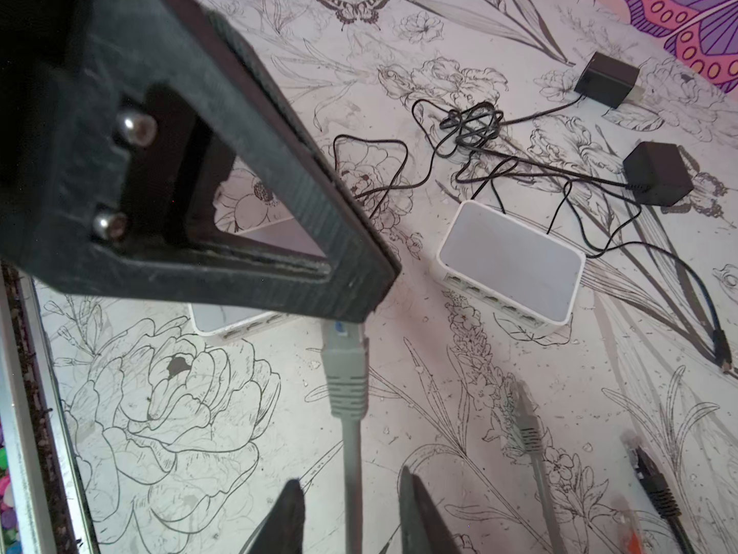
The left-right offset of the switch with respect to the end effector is 12.3 centimetres to the right.
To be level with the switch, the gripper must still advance 18.0 centimetres.
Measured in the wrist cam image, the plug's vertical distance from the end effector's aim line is 2.9 centimetres up.
